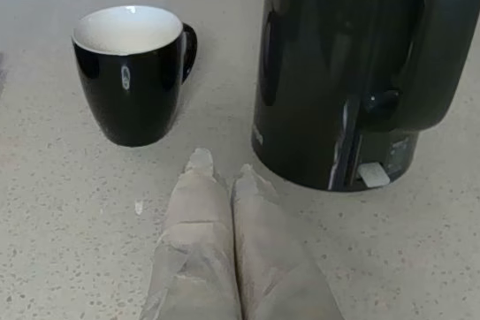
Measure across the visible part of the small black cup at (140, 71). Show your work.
Real span ≈ 12.0 cm
Edges: (129, 5), (152, 142)
Span in pixels = √((152 − 129)² + (142 − 5)²) = 139 px
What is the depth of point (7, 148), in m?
0.508
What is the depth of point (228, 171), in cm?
47.2
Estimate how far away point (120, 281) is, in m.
0.392
